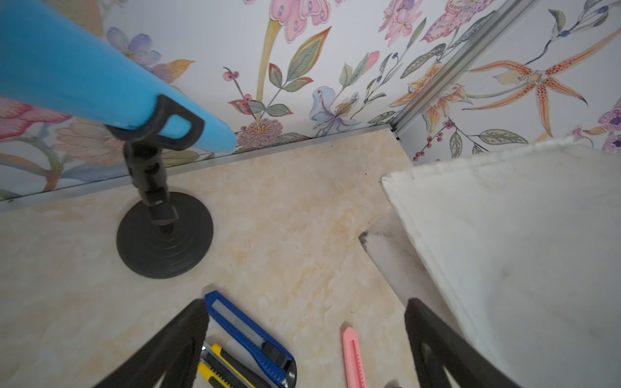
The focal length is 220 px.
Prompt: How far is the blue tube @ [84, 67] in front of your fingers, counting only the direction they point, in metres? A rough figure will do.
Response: about 0.03 m

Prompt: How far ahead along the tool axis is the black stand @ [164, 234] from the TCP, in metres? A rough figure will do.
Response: about 0.17 m

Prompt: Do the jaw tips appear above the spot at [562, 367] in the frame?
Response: yes

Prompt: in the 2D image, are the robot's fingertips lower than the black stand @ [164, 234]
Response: yes

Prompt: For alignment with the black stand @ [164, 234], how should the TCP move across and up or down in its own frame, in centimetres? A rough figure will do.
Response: left by 19 cm, down by 9 cm

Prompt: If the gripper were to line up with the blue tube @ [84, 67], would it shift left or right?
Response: left

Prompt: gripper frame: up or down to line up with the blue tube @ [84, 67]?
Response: up

